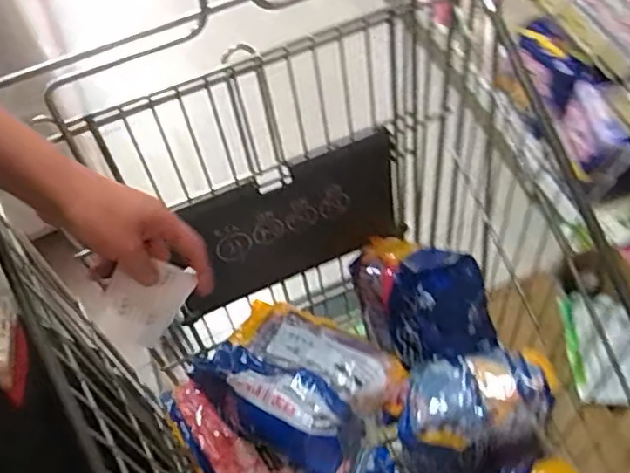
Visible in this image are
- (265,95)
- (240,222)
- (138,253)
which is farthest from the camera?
(240,222)

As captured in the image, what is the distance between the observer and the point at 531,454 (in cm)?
65.6

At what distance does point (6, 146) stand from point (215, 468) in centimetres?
44.8

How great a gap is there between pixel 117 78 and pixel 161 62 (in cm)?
6.6

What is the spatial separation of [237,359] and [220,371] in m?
0.029

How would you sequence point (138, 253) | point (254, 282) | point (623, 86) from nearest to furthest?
point (138, 253) → point (254, 282) → point (623, 86)

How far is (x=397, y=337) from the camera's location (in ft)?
2.346

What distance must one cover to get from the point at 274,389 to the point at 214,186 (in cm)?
20.8

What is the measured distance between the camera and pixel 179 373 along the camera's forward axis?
0.739 meters

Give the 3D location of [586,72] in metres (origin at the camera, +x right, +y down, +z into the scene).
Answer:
(0.491, -0.296, 1.122)

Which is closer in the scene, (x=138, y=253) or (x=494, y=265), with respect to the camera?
(x=138, y=253)

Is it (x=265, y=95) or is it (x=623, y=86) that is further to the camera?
(x=623, y=86)

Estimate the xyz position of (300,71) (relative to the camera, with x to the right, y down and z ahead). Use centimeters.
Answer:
(-1.3, -14.4, 52.9)

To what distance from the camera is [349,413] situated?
0.592m

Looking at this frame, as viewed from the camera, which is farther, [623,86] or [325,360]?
[623,86]

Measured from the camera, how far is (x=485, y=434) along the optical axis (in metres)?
0.611

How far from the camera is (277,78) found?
0.524 meters

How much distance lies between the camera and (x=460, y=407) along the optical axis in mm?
605

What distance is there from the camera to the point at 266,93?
53.2 cm

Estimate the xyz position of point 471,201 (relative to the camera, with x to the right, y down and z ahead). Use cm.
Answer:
(18.0, -4.1, 70.8)

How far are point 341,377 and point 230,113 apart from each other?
0.274 meters

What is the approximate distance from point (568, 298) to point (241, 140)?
27.65 inches

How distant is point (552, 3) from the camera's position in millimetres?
1138
